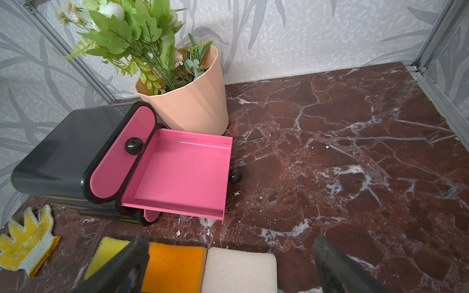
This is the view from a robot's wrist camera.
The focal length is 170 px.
Using the camera's axis convention (x forward, y left, z up), give the vector in cm that goes from the gripper's fingertips to the white sponge.

(15.7, -1.4, -12.7)

vector from the fingertips to the round black knob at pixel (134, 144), camera axes (x forward, y left, z up), in cm?

(19.0, 16.4, 5.5)

